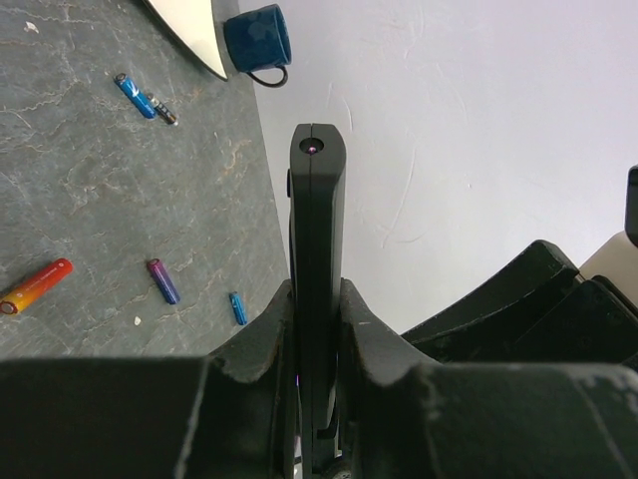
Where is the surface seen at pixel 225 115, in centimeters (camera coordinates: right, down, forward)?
(-14.0, -17.6, 54.9)

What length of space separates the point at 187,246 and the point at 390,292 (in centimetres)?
49.3

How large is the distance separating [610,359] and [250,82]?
0.70m

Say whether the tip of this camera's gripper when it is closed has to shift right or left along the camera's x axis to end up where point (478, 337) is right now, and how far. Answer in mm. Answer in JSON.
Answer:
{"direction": "right", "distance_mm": 71}

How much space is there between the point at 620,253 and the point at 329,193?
15.0 centimetres

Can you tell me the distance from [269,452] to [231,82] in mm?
615

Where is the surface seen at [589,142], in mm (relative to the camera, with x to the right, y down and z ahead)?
(485, -180, 709)

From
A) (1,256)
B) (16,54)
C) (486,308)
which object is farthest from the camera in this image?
(16,54)

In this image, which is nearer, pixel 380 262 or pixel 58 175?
pixel 58 175

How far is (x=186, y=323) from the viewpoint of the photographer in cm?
36.0

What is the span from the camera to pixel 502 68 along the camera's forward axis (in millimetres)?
709

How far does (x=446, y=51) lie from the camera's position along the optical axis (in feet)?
2.35

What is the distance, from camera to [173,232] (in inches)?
14.33

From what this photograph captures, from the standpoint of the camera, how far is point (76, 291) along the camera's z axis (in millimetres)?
239

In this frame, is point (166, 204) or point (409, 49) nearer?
point (166, 204)

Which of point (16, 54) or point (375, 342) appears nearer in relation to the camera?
point (375, 342)

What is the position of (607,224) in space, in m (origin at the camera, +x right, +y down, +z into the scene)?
(0.528, -0.031, 0.724)

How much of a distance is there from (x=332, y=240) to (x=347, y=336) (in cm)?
2.3

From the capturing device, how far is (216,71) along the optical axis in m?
0.48

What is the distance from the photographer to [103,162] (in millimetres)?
282

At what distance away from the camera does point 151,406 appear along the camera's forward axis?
1.24 inches

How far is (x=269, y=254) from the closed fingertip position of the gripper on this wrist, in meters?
0.51

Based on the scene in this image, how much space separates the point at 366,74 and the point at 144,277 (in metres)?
0.59

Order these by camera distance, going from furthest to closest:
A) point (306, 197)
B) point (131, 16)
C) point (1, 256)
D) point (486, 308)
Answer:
1. point (131, 16)
2. point (1, 256)
3. point (486, 308)
4. point (306, 197)

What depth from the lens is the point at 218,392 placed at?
0.04 m

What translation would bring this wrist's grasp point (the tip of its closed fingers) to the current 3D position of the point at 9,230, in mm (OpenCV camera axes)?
(-163, -25, 54)

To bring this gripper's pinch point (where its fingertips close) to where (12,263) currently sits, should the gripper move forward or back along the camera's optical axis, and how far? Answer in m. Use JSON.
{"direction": "forward", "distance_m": 0.052}
